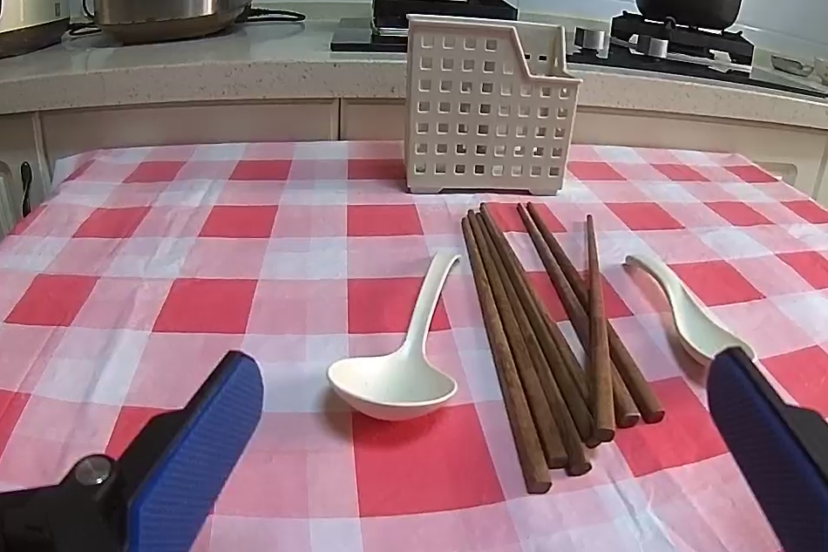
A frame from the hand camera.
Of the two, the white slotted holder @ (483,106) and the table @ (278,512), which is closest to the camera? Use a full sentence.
Of the white slotted holder @ (483,106) and the table @ (278,512), nearest the camera position is the table.
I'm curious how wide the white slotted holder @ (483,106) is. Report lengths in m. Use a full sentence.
The real-world width of the white slotted holder @ (483,106) is close to 0.146m.
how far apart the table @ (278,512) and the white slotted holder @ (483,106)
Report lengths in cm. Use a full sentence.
Measured point to point, the table @ (278,512) and the white slotted holder @ (483,106) are 35.0cm apart.
